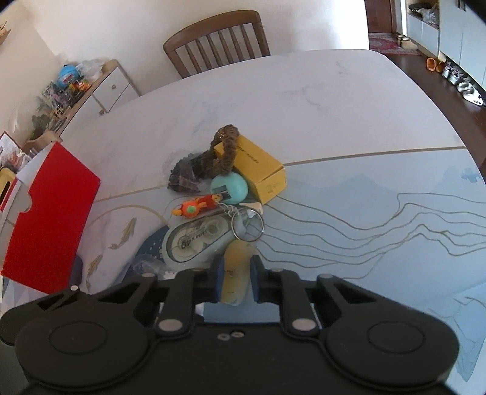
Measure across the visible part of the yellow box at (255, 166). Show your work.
True size ≈ 3.0 cm
Edge pixels: (243, 177), (270, 155)
Size in the image = sqrt((270 - 243)^2 + (177 - 155)^2) = 35 px
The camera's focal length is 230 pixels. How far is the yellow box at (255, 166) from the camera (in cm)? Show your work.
Distance = focal length * true size / size in the image = 230 * 3.0 / 35 = 19.7 cm
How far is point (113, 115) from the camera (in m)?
0.475
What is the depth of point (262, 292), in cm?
9.4
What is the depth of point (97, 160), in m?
0.379
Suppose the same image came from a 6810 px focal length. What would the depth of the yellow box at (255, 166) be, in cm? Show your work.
Distance = focal length * true size / size in the image = 6810 * 3.0 / 35 = 583.7 cm
